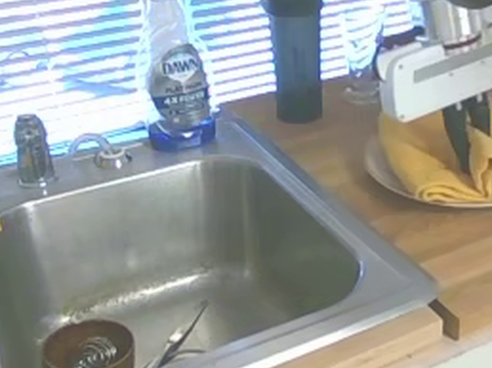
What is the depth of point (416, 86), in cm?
84.2
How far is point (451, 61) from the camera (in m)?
0.856
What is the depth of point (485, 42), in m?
0.870
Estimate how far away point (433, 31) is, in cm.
83.0
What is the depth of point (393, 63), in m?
0.827
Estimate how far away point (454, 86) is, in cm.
86.3
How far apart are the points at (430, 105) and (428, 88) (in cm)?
2.0
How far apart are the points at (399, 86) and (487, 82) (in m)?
0.117
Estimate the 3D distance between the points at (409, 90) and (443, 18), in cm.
8.7
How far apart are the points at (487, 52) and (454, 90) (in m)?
0.060
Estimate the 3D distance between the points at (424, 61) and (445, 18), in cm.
5.4
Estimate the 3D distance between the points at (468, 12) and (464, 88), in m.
0.095
